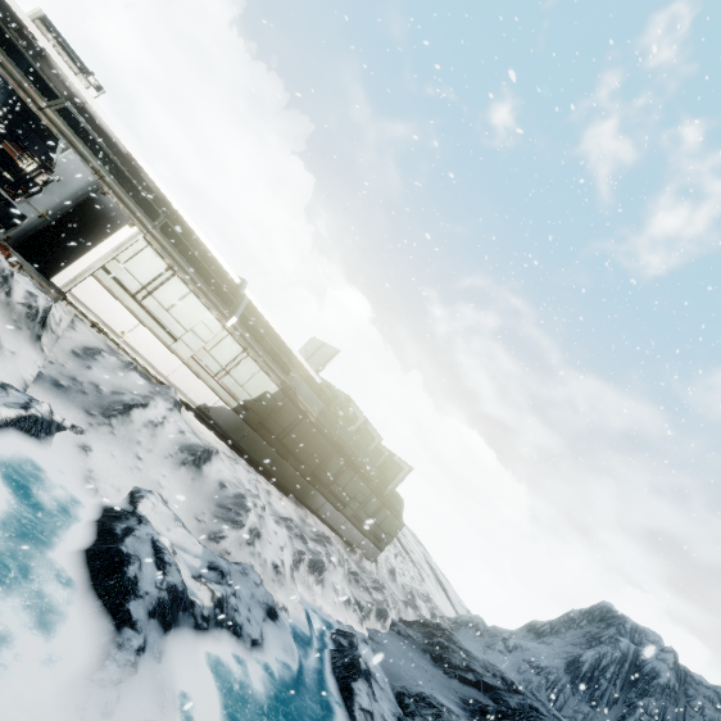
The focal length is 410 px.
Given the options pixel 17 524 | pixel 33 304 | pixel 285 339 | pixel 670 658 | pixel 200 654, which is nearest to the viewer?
pixel 17 524

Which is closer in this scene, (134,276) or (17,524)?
(17,524)

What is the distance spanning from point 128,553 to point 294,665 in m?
4.46

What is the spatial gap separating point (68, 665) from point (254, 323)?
40.6ft

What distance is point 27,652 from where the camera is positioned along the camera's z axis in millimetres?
3963

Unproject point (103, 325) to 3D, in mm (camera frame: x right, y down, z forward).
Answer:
(-7520, -1026, 12043)

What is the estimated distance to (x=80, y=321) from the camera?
11.5 metres

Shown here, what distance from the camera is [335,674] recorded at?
8.98 metres

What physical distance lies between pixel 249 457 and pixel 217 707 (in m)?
10.6

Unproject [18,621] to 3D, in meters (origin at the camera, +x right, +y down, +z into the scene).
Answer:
(-3.45, 2.64, 4.17)

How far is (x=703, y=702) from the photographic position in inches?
1015

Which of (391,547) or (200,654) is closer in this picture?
(200,654)

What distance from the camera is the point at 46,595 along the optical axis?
469cm

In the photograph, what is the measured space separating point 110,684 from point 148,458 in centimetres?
539

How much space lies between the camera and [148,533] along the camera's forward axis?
6.44 metres

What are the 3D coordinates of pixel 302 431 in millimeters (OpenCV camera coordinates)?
(-2375, 2901, 16710)

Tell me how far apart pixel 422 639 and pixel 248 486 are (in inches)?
404

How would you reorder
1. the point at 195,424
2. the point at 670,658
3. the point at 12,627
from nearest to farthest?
the point at 12,627, the point at 195,424, the point at 670,658

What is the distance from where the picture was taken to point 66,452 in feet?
23.5

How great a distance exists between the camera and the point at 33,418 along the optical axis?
260 inches

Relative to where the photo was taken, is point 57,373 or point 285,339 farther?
point 285,339

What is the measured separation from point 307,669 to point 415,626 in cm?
1114

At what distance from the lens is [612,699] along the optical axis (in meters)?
24.9
